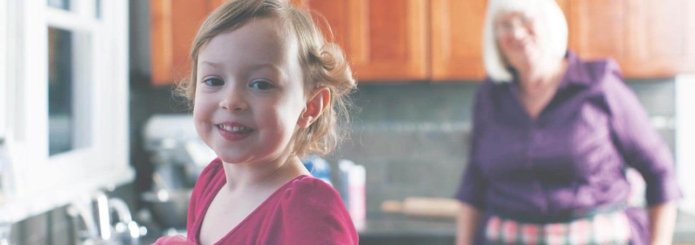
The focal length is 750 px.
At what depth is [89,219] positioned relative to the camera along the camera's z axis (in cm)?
210

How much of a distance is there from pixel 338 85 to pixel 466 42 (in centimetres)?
214

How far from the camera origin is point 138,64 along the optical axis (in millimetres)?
3219

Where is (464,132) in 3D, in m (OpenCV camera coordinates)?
(0.52, 0.05, 3.37)

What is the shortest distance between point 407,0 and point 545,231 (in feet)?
3.99

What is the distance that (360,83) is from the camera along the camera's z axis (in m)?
3.27

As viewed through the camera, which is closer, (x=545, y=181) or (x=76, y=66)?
(x=545, y=181)

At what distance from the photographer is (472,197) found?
7.52 feet

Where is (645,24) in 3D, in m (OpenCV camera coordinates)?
(1.14, -0.38, 2.90)

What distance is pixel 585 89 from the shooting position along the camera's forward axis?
6.76ft

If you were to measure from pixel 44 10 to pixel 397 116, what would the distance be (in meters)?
1.69

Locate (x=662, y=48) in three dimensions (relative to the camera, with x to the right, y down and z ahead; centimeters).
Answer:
(121, -28, 290)

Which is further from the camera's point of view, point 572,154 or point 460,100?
point 460,100

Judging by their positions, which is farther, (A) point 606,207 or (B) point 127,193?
(B) point 127,193

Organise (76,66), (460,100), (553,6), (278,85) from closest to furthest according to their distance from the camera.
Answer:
(278,85) → (553,6) → (76,66) → (460,100)

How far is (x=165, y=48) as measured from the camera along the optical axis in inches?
117

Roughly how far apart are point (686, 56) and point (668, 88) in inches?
17.9

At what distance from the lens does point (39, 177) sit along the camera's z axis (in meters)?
2.18

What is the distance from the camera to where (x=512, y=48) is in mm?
2048

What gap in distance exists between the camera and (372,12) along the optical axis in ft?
9.70

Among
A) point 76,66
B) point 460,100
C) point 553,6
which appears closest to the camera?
point 553,6

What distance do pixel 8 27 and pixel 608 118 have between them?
1.62m

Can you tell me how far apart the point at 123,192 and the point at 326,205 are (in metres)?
2.35
